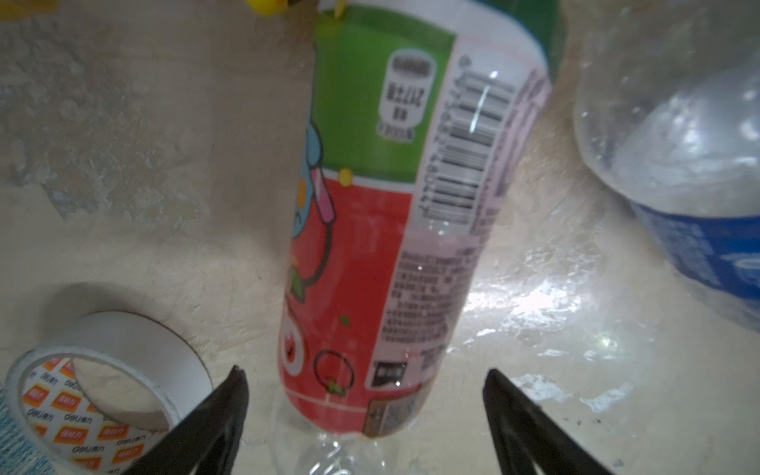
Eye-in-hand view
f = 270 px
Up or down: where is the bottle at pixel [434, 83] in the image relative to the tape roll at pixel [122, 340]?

up

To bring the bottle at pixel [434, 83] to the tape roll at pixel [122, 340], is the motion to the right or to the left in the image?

left

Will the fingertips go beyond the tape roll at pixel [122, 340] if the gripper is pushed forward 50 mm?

yep

